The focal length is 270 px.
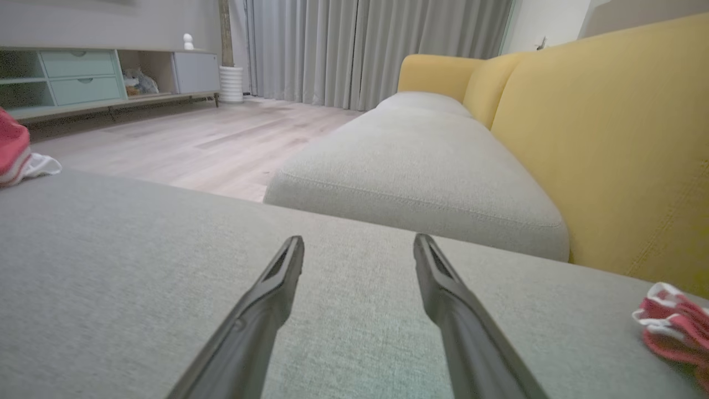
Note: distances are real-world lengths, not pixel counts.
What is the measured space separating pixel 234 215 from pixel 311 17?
371.9 centimetres

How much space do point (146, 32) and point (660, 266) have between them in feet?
10.745

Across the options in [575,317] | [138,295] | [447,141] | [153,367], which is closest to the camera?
[153,367]

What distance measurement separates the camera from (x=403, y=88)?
2681 mm

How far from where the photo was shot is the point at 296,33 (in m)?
3.231

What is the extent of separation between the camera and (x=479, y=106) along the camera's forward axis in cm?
152.0

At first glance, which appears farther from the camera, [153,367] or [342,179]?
[342,179]

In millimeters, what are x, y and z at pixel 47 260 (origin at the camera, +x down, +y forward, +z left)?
(27, 181, 216)

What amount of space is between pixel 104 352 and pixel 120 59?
110.76 inches

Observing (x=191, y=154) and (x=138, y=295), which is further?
(x=191, y=154)

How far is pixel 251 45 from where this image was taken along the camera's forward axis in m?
3.397

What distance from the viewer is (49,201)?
258 millimetres

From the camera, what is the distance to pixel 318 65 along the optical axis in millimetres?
3330

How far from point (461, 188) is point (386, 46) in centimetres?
326.6

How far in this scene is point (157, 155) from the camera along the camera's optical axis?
143.8cm

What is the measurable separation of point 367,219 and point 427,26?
3.327 meters

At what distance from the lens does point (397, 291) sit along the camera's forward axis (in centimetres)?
19.6

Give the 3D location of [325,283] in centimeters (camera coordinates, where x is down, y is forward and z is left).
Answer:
(4.3, 19.3, 2.0)

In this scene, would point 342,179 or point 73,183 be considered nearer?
point 73,183

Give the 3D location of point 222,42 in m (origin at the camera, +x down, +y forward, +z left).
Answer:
(-1.913, 2.855, 1.412)

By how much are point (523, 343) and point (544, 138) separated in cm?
70.6

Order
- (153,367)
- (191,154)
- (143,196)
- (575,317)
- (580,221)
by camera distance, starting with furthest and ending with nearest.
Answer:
(191,154) → (580,221) → (143,196) → (575,317) → (153,367)

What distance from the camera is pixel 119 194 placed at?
0.287 m
